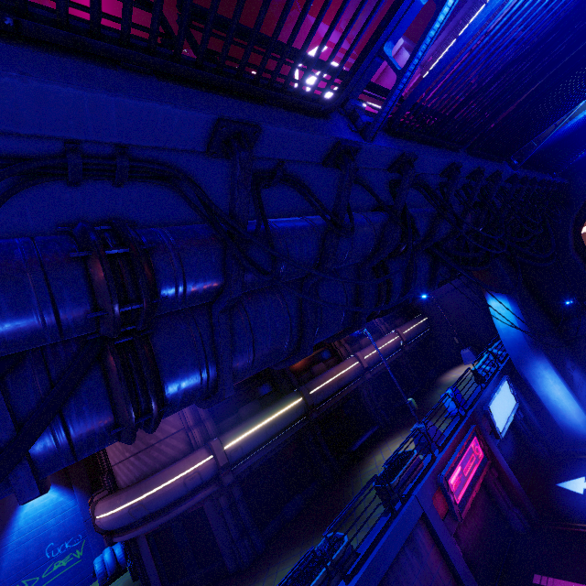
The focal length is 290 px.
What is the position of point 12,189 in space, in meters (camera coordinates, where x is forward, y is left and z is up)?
(1.93, 1.85, 0.68)

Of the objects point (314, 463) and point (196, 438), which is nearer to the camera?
point (196, 438)

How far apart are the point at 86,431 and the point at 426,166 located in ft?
19.9

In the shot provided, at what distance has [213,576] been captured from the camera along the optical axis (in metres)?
11.5

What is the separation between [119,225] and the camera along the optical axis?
2.53 metres

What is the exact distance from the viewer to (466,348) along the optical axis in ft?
72.6

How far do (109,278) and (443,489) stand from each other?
12.3m

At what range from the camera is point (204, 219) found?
2.67 meters

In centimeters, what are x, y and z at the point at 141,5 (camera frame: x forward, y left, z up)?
(269, 139, 264)

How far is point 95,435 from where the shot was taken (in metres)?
2.96

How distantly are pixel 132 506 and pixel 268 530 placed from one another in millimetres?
5642

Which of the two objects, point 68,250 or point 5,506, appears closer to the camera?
point 68,250

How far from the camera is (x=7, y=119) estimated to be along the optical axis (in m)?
1.67

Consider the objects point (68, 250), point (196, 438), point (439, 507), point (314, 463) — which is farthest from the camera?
point (314, 463)

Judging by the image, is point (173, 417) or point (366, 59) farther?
point (173, 417)

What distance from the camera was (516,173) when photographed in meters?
8.84

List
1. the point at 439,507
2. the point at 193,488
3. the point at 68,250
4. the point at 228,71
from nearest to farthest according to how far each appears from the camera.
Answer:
the point at 68,250
the point at 228,71
the point at 439,507
the point at 193,488

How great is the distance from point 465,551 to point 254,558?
796 centimetres

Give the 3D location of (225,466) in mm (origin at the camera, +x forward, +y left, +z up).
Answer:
(11805, 2711, -6991)

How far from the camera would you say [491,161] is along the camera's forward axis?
7375 millimetres

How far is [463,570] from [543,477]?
8650 millimetres

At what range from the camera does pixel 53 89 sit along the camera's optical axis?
1646mm

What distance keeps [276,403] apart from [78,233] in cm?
1347
